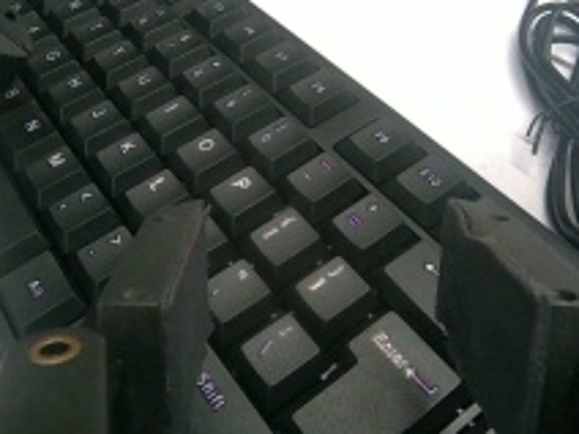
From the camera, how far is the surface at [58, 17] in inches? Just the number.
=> 8.4
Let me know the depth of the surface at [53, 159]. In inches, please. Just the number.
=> 6.7
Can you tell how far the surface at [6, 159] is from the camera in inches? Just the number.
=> 7.0
